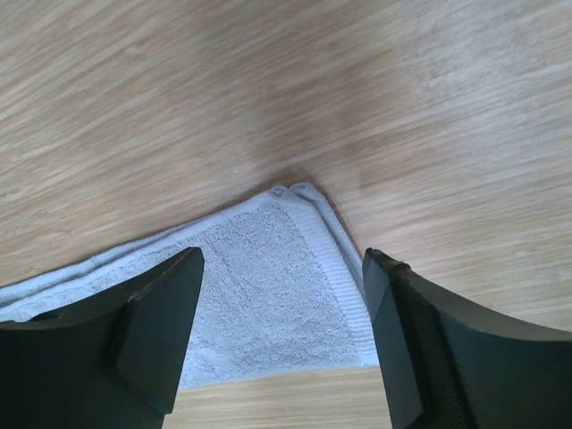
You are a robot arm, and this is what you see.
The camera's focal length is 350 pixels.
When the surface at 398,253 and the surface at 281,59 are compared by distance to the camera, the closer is the surface at 281,59.
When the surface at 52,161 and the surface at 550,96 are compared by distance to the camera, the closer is the surface at 550,96.
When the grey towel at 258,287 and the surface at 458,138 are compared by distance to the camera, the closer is the surface at 458,138.
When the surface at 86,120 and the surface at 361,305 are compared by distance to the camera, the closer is the surface at 86,120.
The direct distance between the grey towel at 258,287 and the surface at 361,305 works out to 0.063 m.
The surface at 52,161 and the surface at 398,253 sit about 0.197 m from each other.
